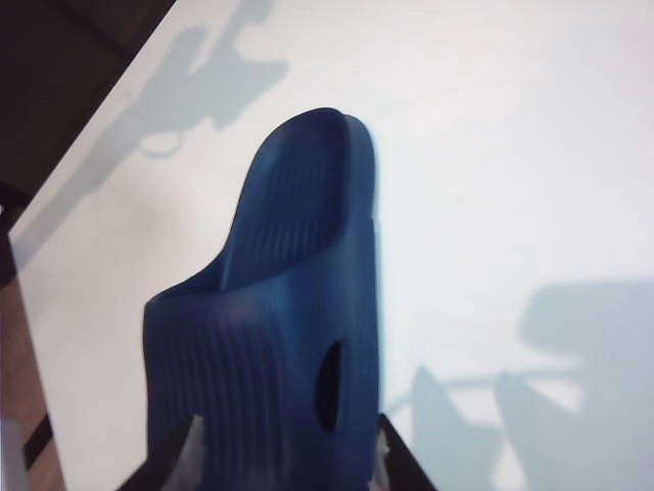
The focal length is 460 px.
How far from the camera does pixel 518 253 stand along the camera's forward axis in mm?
208

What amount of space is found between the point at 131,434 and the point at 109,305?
0.125 m

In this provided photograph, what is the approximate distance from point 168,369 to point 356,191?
0.127 metres

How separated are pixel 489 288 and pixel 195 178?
27.8cm

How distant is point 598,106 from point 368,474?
0.633 ft

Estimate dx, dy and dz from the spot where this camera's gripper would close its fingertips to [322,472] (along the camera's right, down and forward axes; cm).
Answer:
(0.5, 5.2, 8.6)

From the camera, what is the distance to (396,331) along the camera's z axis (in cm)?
22.6

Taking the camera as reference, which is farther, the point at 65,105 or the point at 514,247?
the point at 65,105

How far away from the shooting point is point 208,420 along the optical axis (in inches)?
7.56

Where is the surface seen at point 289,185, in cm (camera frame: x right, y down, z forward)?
(-2.6, -3.5, 27.9)

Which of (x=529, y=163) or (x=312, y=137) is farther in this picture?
(x=312, y=137)

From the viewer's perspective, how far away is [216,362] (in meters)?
0.197

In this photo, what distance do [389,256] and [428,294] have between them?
0.033 m

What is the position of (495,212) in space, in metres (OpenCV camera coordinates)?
(0.077, -0.015, 0.223)

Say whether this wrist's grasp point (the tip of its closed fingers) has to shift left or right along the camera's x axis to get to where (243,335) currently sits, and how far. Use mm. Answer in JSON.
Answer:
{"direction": "left", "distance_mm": 28}

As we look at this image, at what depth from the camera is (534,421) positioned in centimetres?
17.7

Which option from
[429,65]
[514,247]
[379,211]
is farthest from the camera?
[429,65]

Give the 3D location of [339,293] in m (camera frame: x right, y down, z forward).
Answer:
(0.003, 0.022, 0.207)

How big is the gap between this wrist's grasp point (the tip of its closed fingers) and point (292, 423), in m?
0.091

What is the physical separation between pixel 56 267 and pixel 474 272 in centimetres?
44.8

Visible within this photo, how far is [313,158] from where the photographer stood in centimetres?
27.5

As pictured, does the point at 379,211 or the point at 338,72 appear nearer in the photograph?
the point at 379,211

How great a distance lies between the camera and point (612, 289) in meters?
0.180

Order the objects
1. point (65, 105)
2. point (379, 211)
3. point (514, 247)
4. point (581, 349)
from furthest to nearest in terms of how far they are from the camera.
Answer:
1. point (65, 105)
2. point (379, 211)
3. point (514, 247)
4. point (581, 349)

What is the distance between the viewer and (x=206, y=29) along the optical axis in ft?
1.689

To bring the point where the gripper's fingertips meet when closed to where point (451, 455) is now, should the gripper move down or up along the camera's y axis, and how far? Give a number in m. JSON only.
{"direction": "down", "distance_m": 0.049}

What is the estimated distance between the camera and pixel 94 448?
32.5cm
